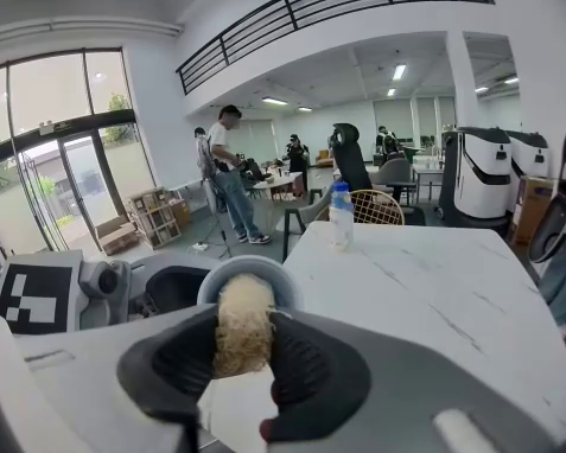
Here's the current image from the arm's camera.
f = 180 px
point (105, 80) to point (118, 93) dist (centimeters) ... 45
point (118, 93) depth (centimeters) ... 225
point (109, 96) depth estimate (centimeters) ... 213
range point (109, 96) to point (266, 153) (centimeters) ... 486
